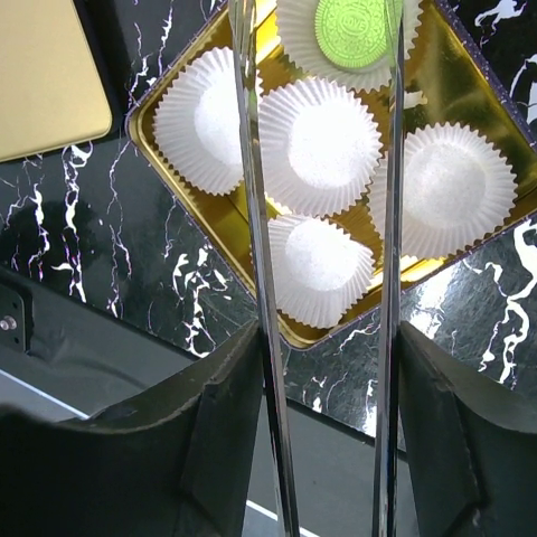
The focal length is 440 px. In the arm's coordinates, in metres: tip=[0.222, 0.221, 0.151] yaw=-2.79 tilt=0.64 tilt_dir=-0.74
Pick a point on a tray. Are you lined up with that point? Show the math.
Tray: at (442, 67)
Spot straight below the gripper: (402, 239)
Gap right in the image: about 0.023 m
Gap up in the image: about 0.094 m
Image right, in the arm's axes = (cos(yaw), sin(yaw)) = (cos(-2.79), sin(-2.79)) = (-0.939, -0.344)
Image up, in the arm's axes = (-sin(yaw), cos(yaw)) = (0.344, -0.939)
Move = gap right * image right + gap up * image up = 0.023 * (-0.939, -0.344) + 0.094 * (0.344, -0.939) = (0.011, -0.096) m
New position = tip + move = (0.222, 0.221) + (0.011, -0.096) = (0.233, 0.125) m
Length of the move = sqrt(0.011^2 + (-0.096)^2) = 0.097 m
Lined up (within 0.02 m)? 0.097 >= 0.02, so no
